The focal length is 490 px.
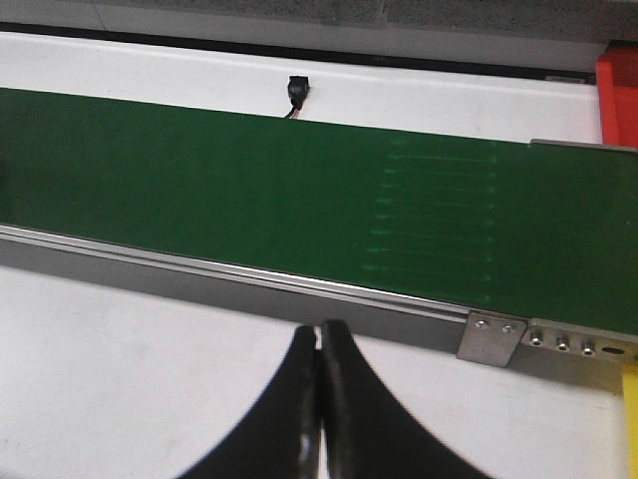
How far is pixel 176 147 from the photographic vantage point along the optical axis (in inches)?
15.74

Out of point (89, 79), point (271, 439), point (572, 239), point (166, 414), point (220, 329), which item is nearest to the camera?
point (271, 439)

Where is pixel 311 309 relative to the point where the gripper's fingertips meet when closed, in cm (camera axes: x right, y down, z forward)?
(-0.9, 2.7, 23.6)

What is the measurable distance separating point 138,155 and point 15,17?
43.9 cm

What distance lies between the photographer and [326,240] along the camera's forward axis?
333 mm

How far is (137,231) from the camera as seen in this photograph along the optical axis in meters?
0.35

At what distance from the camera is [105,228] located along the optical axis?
355 millimetres

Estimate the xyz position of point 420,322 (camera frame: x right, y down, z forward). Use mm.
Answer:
(66, 63, 329)

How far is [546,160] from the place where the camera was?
0.36m

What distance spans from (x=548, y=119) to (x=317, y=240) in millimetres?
290

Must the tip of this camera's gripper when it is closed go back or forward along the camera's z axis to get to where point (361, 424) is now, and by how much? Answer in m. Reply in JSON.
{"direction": "back", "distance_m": 0.045}

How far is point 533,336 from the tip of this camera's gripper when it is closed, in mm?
215

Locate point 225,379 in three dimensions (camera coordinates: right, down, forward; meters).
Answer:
(-0.070, 0.109, 0.355)

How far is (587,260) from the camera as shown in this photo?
1.004 feet

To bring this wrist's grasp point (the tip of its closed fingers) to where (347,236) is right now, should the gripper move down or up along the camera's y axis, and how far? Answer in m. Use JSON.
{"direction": "up", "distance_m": 0.027}

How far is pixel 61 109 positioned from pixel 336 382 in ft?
1.46

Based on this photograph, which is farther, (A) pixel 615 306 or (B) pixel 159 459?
(B) pixel 159 459

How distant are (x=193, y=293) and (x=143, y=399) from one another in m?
0.08

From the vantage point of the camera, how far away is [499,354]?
326mm

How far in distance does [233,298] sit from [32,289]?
7.18 inches

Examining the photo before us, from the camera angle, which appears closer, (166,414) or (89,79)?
(166,414)

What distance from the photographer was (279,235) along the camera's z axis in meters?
0.34

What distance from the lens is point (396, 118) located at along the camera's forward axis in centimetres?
49.9

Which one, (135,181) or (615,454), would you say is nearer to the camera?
(615,454)

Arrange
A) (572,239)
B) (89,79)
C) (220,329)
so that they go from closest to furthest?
(572,239) → (220,329) → (89,79)

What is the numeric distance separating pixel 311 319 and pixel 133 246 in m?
0.14

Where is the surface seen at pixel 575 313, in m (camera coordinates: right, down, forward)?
(0.147, 0.049, 0.286)
